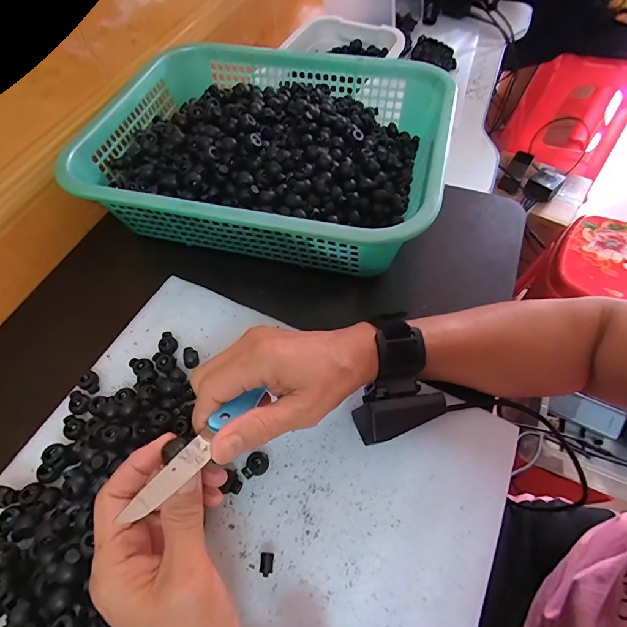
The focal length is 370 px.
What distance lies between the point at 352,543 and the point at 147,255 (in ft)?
1.22

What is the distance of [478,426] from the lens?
0.31 meters

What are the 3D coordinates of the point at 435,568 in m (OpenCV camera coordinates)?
(0.087, 0.182, 0.265)

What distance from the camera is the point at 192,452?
8.49 inches

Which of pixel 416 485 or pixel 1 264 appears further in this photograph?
pixel 1 264

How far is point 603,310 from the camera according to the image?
302 mm

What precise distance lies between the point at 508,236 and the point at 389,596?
0.38 m

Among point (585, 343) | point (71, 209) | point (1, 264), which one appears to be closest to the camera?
point (585, 343)

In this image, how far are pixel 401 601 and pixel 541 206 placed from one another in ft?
3.92

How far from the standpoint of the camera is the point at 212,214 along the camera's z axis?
1.095 feet

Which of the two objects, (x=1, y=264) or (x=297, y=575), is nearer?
(x=297, y=575)

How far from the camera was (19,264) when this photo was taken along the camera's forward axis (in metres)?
0.41

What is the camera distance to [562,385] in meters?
0.31

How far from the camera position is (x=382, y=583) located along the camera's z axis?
262 mm

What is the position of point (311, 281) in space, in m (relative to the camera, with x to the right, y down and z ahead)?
(-0.003, -0.038, 0.442)

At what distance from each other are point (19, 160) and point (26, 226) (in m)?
0.07

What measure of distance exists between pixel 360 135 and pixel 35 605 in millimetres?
491

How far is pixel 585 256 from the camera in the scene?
0.83 m

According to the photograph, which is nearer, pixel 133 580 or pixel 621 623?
pixel 133 580

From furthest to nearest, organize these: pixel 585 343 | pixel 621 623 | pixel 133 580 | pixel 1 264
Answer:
pixel 1 264
pixel 585 343
pixel 621 623
pixel 133 580

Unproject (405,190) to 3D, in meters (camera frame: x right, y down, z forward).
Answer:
(0.106, -0.142, 0.426)

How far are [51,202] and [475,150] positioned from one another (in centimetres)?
72.6

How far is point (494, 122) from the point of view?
81.83 inches
